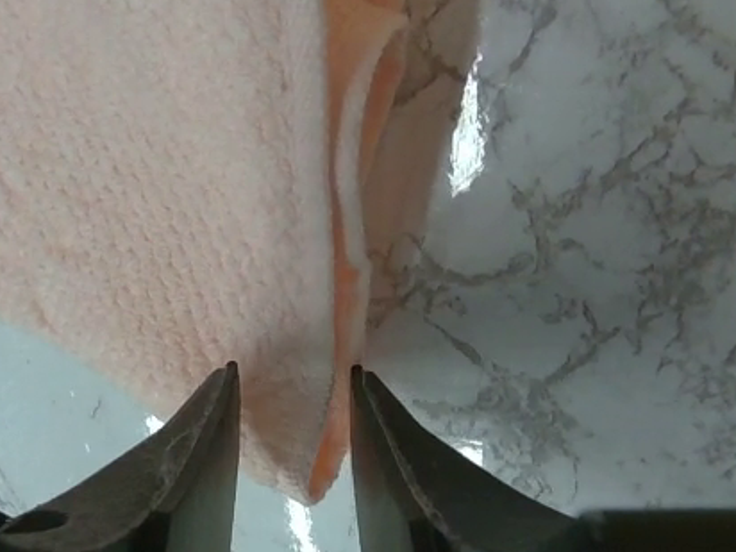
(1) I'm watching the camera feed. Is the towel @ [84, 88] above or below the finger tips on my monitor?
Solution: above
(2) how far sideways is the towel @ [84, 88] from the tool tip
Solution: 4.8 centimetres to the left
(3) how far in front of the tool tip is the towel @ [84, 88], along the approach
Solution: 6.0 centimetres
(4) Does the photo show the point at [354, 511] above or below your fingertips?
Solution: below
